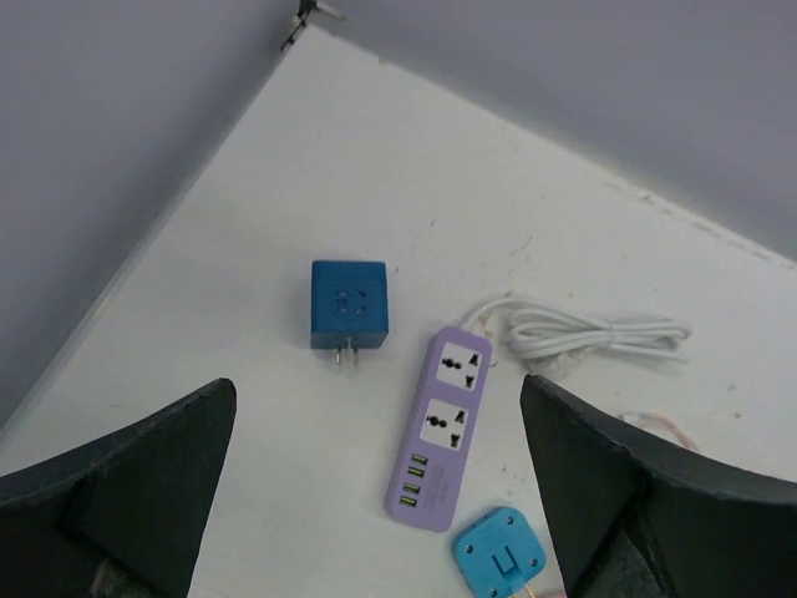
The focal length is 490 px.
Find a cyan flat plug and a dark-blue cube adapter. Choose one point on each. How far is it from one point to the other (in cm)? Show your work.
Cyan flat plug: pixel (501, 556), depth ≈ 37.2 cm
Dark-blue cube adapter: pixel (346, 304), depth ≈ 36.6 cm
Offset across the image ≈ 22.7 cm
Depth offset = 37.2 - 36.6 = 0.6 cm
Straight-line distance = sqrt(offset across the image^2 + depth offset^2) = sqrt(22.7^2 + 0.6^2) = 22.7 cm
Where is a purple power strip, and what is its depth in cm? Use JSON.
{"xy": [443, 425], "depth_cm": 38.7}
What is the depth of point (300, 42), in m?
0.515
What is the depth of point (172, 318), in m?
0.400
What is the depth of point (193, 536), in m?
0.115
